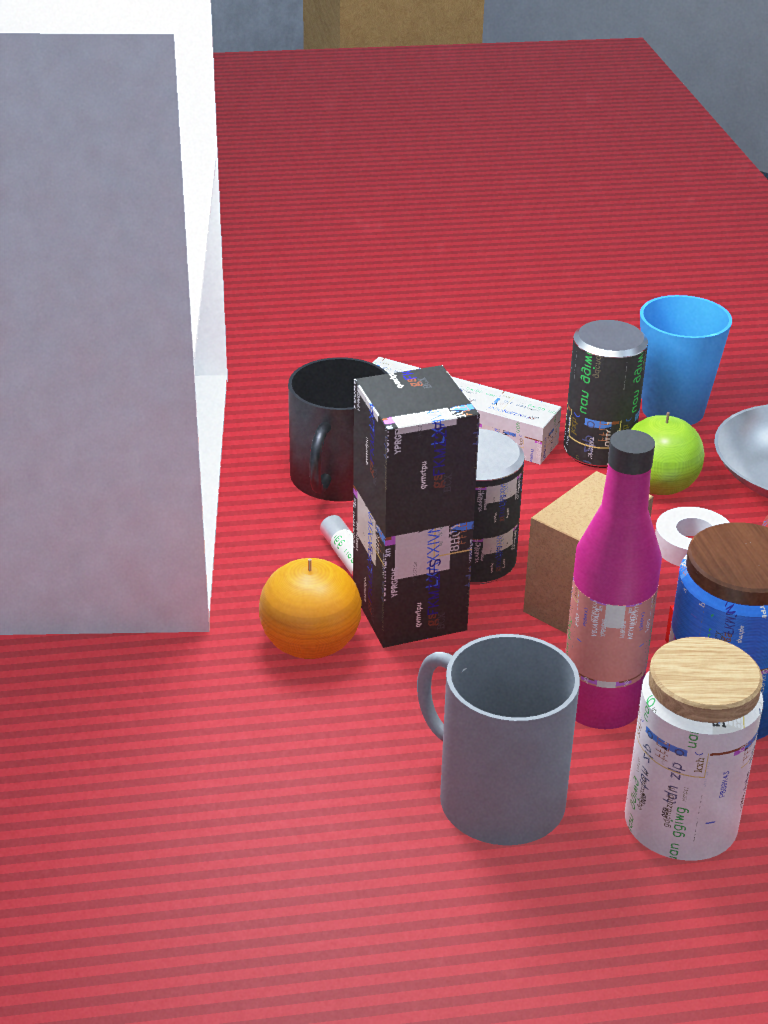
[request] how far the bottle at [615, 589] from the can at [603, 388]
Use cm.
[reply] That's roughly 35.4 cm.
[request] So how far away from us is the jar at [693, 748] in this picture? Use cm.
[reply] About 101.1 cm.
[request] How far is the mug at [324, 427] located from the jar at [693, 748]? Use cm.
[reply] Roughly 48.4 cm in a straight line.
